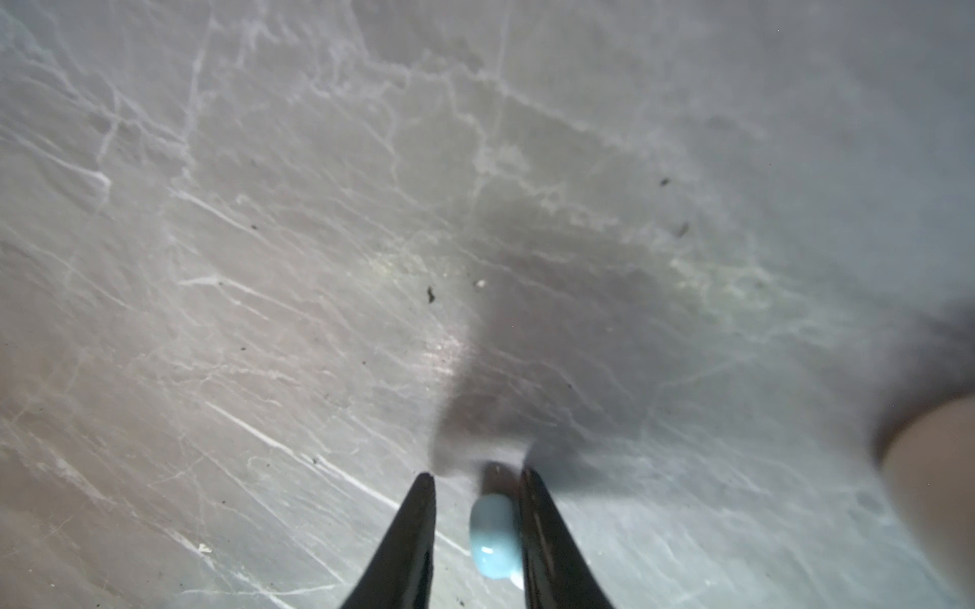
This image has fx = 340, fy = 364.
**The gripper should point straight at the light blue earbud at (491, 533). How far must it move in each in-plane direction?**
0.005 m to the right and 0.007 m down.

